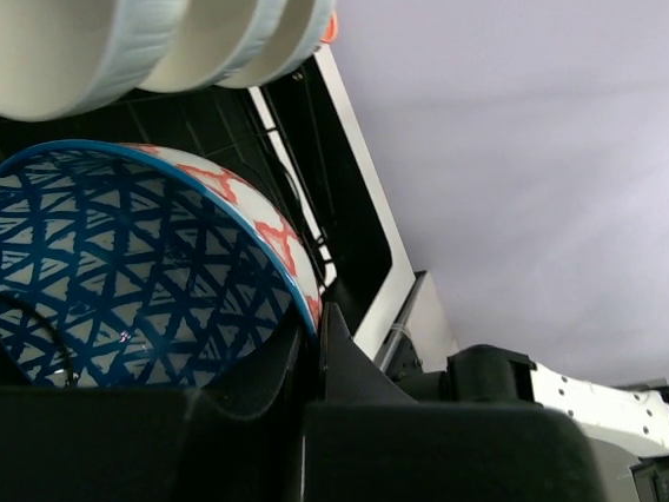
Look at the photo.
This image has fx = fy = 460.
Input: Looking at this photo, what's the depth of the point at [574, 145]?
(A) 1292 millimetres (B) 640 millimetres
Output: B
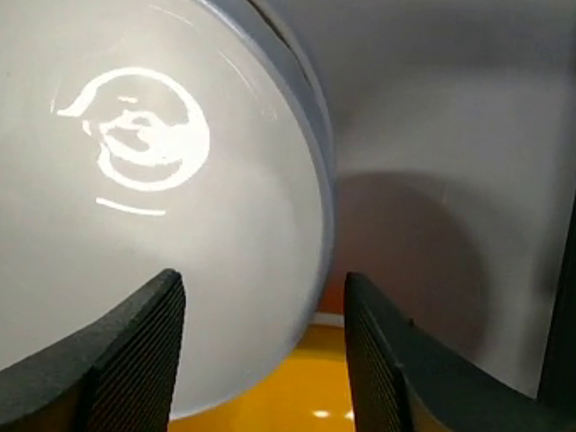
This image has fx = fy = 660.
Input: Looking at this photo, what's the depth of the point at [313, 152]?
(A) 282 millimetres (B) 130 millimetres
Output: B
